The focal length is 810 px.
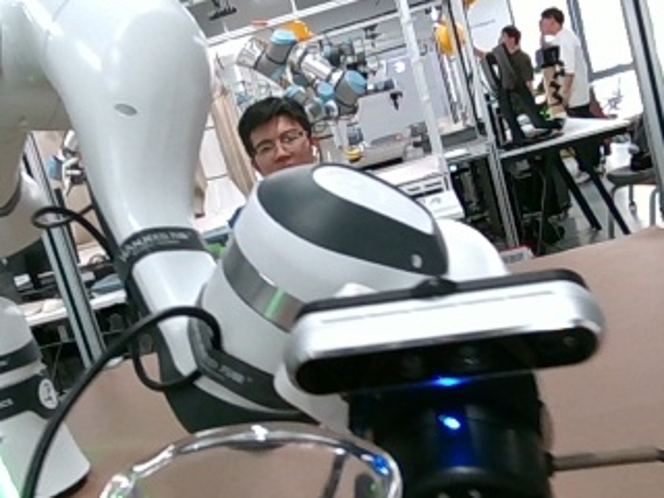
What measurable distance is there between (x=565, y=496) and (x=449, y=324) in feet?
1.58

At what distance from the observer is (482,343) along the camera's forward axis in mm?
219

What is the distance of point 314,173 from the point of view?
34.2cm

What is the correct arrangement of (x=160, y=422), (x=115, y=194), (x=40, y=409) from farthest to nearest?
(x=160, y=422), (x=40, y=409), (x=115, y=194)

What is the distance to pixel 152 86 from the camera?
582 mm

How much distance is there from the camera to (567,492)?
2.134 feet

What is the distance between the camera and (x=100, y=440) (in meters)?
1.12

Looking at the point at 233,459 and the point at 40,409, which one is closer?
the point at 233,459

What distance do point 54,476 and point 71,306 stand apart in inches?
28.15

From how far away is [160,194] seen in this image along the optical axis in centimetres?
57.5

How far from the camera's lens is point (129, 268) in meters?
0.54

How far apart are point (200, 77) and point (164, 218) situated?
0.12 meters

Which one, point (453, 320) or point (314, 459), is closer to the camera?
point (314, 459)

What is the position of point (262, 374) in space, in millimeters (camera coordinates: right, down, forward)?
(-31, 56, 358)

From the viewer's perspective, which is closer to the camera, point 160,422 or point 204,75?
point 204,75

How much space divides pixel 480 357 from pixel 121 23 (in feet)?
1.51

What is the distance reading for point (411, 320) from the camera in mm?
229

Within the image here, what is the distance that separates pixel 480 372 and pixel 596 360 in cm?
75.3

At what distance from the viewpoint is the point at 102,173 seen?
22.53 inches

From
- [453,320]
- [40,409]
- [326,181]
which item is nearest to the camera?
[453,320]

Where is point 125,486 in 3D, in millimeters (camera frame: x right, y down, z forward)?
(-37, 43, 144)

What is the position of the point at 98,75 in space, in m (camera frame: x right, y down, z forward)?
(-0.168, -0.124, 0.579)

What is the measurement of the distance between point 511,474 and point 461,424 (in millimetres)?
18
